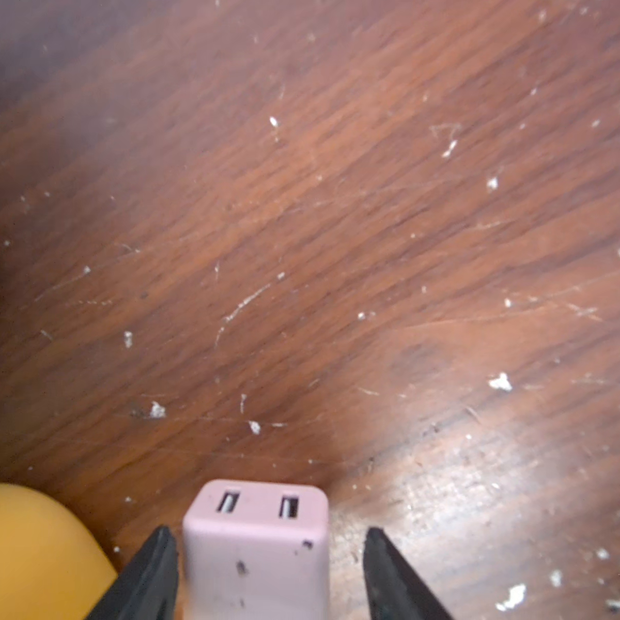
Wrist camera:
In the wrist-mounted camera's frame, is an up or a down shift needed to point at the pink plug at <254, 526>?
up
